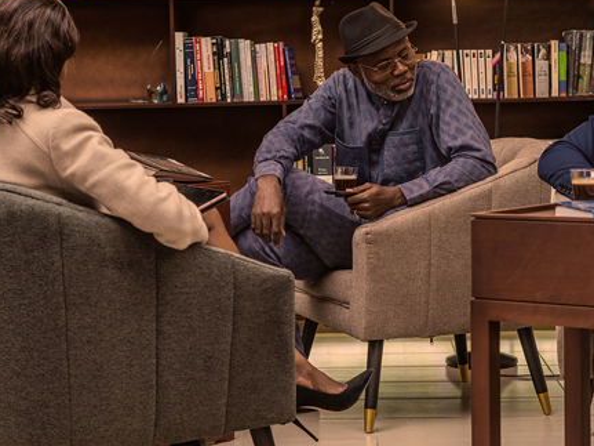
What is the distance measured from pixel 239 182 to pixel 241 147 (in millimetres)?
167

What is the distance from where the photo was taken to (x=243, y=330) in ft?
5.63

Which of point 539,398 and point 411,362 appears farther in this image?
point 411,362

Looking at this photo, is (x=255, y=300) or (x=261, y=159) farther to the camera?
(x=261, y=159)

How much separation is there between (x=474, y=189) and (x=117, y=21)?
89.3 inches

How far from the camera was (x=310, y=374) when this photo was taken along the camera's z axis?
226 centimetres

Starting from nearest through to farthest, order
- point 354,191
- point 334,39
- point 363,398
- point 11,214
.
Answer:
point 11,214 < point 354,191 < point 363,398 < point 334,39

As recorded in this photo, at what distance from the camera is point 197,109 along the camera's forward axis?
170 inches

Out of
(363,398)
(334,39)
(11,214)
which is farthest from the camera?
(334,39)

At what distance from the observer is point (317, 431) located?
107 inches

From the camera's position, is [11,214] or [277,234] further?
[277,234]

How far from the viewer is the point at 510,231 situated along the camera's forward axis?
5.14 feet

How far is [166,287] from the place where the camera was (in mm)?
1628

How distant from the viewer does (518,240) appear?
1.56 m

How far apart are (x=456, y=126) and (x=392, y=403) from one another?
2.95 feet

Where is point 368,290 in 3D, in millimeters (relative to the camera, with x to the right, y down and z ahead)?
(199, 187, 2604)

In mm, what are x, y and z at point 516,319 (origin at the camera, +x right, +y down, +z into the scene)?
(366, 161, 1558)

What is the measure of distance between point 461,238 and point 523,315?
113 cm

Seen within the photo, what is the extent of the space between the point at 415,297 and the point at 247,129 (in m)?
1.90

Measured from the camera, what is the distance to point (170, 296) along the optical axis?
1631 millimetres

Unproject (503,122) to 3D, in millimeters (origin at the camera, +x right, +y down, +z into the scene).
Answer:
(945, -460, 4287)

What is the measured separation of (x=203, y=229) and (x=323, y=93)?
154cm

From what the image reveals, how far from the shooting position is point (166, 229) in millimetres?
1574
